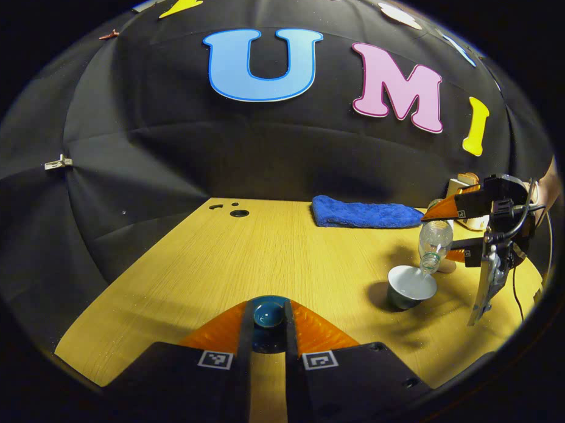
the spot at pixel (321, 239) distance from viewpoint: 0.423 m
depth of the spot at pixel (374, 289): 0.259 m
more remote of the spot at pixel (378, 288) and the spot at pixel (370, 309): the spot at pixel (378, 288)
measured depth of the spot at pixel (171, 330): 0.163 m
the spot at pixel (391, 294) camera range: 0.213 m
